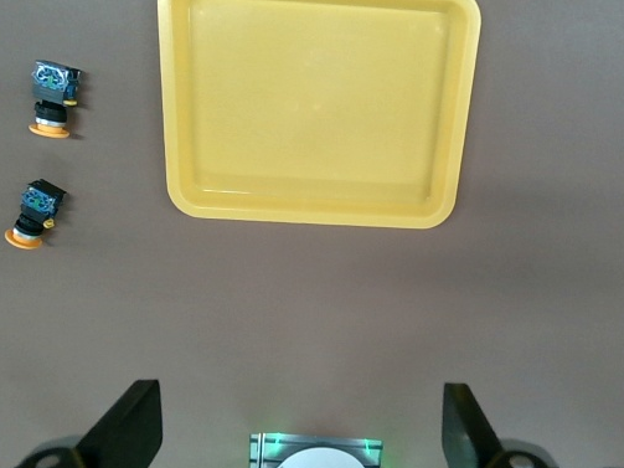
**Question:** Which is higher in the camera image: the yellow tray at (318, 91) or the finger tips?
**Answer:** the yellow tray at (318, 91)

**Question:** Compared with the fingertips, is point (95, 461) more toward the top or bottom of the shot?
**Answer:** bottom

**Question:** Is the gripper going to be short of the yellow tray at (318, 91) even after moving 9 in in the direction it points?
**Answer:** yes

